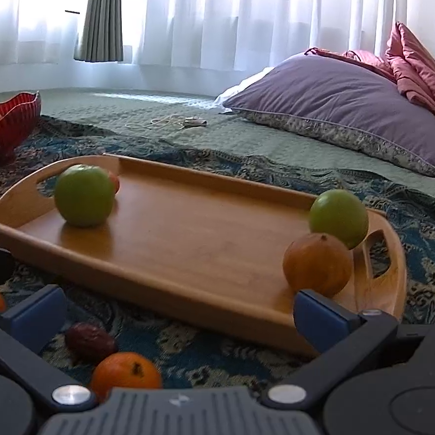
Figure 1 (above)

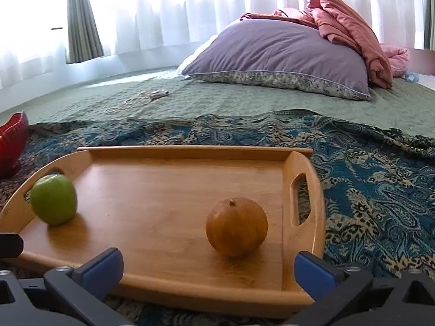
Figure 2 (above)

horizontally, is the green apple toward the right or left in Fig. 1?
left
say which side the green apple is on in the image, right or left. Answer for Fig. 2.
left
